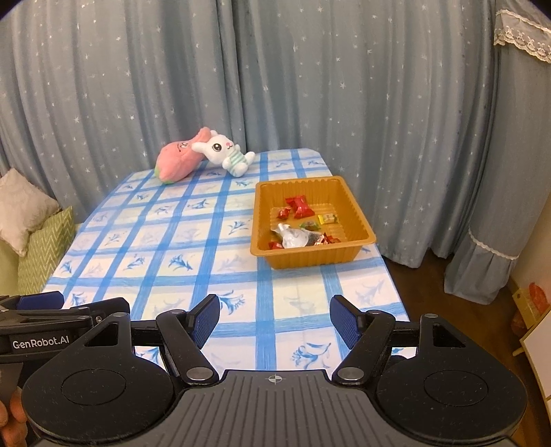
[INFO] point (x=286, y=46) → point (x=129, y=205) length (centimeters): 81.7
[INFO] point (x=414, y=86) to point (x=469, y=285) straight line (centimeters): 107.1
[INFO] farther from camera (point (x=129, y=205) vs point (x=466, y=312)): point (x=466, y=312)
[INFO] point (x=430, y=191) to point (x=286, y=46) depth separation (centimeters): 31.7
